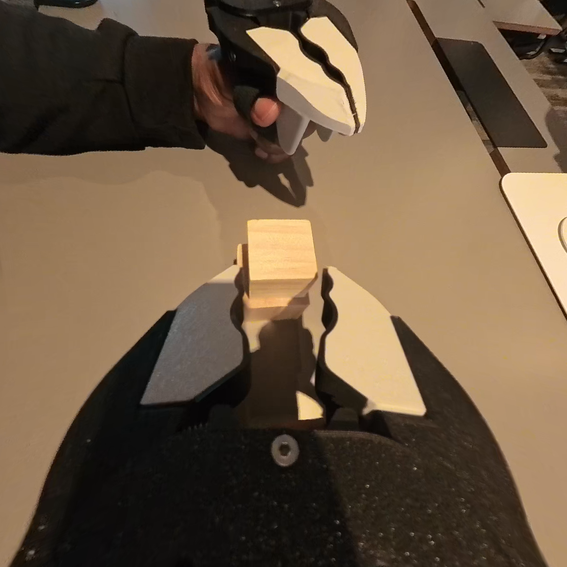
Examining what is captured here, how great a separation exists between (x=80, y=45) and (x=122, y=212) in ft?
0.443

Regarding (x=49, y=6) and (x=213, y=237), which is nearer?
(x=213, y=237)

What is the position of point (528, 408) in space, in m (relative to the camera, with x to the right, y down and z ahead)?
(0.223, 0.114, 0.216)

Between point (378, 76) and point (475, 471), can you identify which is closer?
point (475, 471)

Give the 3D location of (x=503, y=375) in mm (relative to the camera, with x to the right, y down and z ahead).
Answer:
(206, 87, 223)

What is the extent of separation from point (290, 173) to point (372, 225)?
109 mm

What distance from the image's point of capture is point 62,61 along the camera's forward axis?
0.198 m

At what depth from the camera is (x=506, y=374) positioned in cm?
22.4

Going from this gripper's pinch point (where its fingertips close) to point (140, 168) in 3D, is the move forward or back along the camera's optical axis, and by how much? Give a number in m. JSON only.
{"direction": "forward", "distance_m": 0.104}

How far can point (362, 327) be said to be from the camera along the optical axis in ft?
0.274

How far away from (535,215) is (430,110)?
0.201 metres

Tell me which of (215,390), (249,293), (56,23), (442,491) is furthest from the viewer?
(56,23)

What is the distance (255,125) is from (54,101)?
0.590 ft

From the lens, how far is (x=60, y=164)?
236 millimetres

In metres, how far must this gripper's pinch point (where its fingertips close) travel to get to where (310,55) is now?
0.145

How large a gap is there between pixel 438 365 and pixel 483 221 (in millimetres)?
307

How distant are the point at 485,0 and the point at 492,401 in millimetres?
2750

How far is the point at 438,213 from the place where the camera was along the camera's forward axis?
0.923 feet

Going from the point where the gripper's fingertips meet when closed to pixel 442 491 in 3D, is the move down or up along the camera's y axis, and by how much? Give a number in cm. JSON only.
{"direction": "down", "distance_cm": 4.8}

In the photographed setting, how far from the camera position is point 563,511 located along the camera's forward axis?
19.1 centimetres

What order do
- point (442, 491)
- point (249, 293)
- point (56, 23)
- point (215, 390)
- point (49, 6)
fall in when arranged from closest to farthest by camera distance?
point (442, 491) → point (215, 390) → point (249, 293) → point (56, 23) → point (49, 6)

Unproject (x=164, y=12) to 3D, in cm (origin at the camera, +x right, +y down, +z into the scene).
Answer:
(-17.0, -38.7, 34.0)

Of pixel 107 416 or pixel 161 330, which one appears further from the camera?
pixel 161 330

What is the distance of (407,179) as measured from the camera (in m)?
0.294

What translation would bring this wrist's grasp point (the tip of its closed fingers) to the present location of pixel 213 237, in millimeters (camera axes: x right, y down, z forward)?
(-68, -34, 89)

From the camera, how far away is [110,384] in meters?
0.064

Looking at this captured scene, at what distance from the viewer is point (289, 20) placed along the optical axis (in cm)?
16.6
